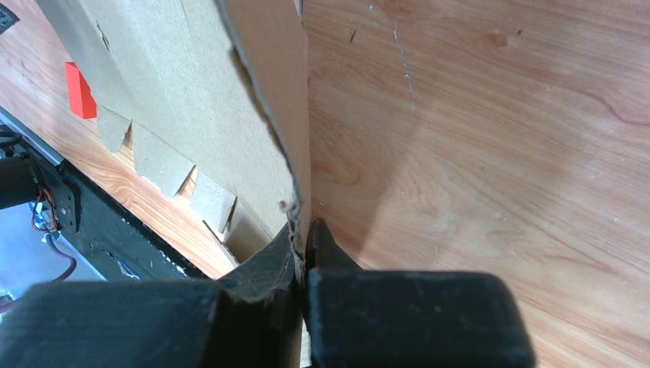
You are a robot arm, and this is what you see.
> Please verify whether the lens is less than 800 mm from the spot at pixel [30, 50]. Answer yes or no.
yes
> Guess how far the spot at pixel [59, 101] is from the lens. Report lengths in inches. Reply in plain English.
Relative to the camera, the spot at pixel [59, 101] sits at a depth of 14.6 in.
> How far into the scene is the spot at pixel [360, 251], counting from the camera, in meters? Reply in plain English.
From where the picture was taken, the spot at pixel [360, 251] is about 0.216 m away.
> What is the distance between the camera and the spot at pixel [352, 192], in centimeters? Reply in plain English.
The spot at pixel [352, 192] lies at roughly 20.7 cm from the camera.
